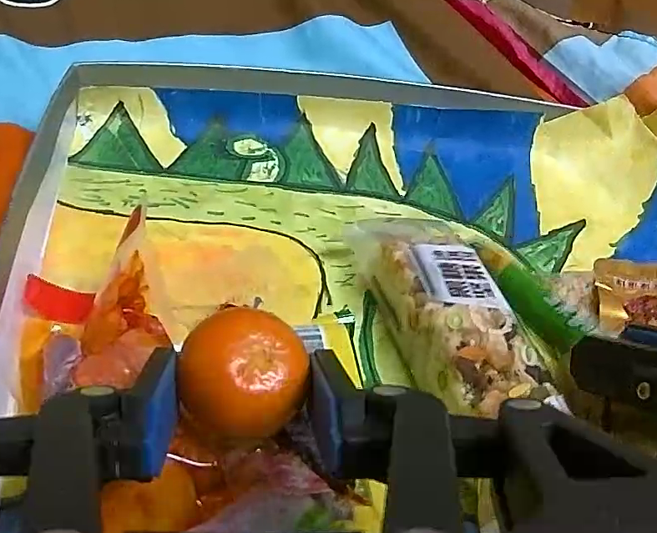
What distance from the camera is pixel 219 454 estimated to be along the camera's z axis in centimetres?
15.9

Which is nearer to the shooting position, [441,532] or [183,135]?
[441,532]

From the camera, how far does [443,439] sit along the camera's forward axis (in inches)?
3.59

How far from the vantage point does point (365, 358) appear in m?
0.23

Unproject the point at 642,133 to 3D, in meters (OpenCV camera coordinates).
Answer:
(0.203, -0.079, 0.354)

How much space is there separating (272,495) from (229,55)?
0.27 meters

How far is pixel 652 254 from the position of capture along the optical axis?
314mm

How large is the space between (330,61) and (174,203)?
0.15m

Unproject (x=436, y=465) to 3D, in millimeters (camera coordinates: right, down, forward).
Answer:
(15, 28, 83)

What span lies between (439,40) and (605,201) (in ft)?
0.50

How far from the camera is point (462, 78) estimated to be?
15.29 inches

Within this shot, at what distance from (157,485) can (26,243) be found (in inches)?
4.49

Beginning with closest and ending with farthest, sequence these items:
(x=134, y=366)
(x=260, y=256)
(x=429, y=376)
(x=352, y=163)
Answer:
(x=134, y=366) → (x=429, y=376) → (x=260, y=256) → (x=352, y=163)

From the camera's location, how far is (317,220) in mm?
282

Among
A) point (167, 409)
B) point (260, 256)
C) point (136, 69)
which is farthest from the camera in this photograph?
point (136, 69)

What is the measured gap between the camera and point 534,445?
87 millimetres

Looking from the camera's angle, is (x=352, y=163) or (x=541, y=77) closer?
(x=352, y=163)

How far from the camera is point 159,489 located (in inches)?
5.74

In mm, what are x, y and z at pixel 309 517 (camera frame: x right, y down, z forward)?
(-4, 67, 155)

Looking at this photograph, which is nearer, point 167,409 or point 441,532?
point 441,532

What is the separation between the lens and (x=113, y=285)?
186mm

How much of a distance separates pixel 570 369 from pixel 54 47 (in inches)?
11.66

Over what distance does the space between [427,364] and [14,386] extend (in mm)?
135
